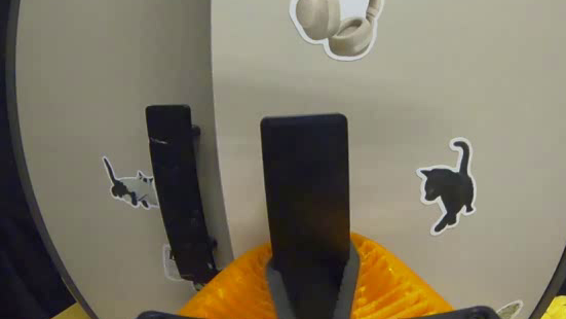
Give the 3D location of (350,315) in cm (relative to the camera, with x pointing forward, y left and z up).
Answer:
(8.7, -1.8, -5.4)

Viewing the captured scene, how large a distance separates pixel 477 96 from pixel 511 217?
84 millimetres

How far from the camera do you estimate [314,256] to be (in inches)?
4.75

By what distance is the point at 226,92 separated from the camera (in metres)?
0.133

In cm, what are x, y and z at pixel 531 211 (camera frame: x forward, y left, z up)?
(15.1, -14.0, -4.4)

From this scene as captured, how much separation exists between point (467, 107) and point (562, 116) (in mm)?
67

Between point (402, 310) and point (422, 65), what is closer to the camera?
point (402, 310)

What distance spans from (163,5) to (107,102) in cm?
9.3

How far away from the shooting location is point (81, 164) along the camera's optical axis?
24.5 centimetres

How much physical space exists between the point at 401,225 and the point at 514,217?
0.071 meters

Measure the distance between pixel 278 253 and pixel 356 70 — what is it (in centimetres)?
9.0

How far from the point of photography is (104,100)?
0.225 m

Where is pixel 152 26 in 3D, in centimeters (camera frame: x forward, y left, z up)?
(20.1, 9.5, 10.0)

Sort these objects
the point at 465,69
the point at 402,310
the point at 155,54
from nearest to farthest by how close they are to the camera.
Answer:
the point at 402,310 → the point at 465,69 → the point at 155,54

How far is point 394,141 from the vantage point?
0.459ft

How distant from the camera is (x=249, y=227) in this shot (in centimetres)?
14.9

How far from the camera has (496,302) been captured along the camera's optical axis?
6.79 inches

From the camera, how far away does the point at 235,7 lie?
0.123 metres

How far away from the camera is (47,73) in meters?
0.227

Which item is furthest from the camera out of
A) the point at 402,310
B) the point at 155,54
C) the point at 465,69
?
the point at 155,54

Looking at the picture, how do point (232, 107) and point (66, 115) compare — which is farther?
point (66, 115)

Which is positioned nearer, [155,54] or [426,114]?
[426,114]

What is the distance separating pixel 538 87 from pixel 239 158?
0.153m
